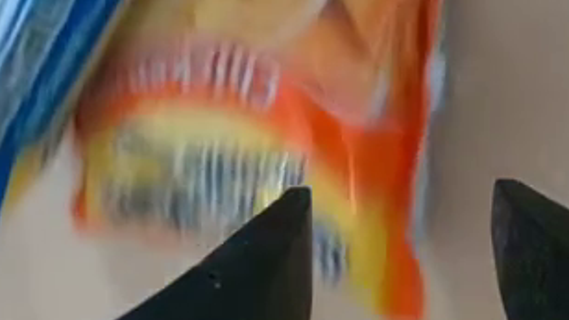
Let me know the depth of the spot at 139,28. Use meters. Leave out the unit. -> 0.165
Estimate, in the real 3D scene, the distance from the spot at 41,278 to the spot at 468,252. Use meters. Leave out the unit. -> 0.211
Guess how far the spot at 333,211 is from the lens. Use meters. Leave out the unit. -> 0.157
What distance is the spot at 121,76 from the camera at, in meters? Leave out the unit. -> 0.171
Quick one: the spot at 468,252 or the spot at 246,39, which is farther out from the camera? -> spot at 468,252
